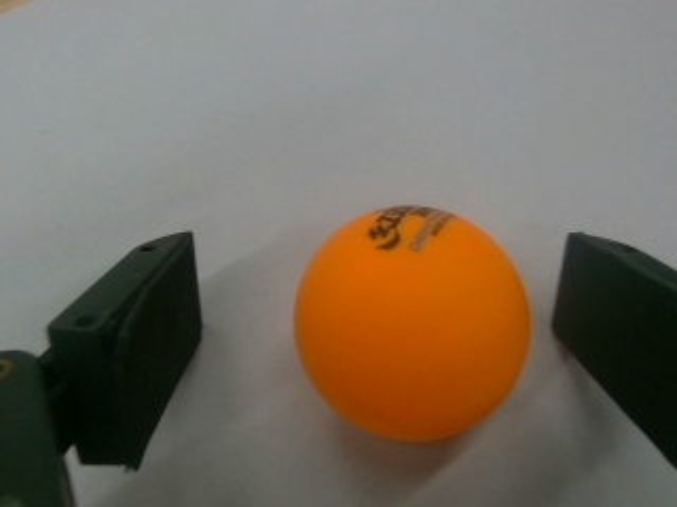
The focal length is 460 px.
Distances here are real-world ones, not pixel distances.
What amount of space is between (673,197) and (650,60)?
5.1 cm

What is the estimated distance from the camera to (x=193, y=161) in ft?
0.404

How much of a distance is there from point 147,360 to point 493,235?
0.083 metres

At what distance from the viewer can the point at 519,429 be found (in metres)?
0.093

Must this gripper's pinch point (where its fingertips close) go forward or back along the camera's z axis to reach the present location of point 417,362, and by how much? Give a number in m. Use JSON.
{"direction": "back", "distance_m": 0.043}

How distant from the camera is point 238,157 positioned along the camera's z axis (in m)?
0.124

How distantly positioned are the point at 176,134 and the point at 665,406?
12.4 centimetres

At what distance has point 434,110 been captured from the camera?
0.132 m

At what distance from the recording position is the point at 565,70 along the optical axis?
13.9 centimetres

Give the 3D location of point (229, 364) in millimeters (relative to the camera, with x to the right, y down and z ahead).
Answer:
(-24, 24, 99)

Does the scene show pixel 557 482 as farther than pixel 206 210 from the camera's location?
No

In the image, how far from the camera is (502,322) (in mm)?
71

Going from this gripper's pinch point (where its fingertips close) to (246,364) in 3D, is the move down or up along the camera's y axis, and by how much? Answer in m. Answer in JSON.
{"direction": "down", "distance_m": 0.022}

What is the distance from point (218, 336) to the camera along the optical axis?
10.2 centimetres

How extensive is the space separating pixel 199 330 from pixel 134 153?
5.6 cm

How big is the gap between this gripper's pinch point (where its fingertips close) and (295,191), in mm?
27

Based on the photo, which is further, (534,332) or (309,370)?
(534,332)

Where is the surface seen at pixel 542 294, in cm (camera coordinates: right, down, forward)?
(4.7, 1.0, 10.7)

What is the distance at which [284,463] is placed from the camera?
90 millimetres

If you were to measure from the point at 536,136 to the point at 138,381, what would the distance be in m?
0.116

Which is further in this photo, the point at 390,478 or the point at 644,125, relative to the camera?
the point at 644,125

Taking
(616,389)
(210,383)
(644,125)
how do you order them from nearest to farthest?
(616,389) < (210,383) < (644,125)

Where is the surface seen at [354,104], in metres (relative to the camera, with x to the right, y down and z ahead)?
(0.004, -0.043, 0.132)

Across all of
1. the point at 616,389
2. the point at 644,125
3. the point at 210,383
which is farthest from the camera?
the point at 644,125

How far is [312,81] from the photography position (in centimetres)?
13.6

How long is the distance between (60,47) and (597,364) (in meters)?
0.170

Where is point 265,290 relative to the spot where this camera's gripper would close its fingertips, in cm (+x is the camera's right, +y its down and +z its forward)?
(-2.5, 0.7, -0.5)
